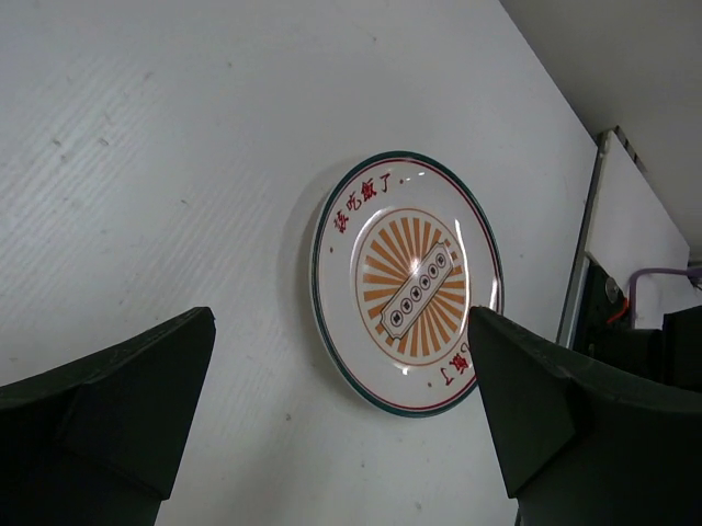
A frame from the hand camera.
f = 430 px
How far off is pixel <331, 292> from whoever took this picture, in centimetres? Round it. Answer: 25 centimetres.
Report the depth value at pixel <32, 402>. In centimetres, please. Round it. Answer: 7 centimetres.
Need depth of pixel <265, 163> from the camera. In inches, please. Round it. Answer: 9 inches.
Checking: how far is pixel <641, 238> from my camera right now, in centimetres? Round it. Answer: 57 centimetres.
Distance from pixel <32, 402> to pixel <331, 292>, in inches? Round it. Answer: 7 inches.
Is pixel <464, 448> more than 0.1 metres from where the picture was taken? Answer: Yes.
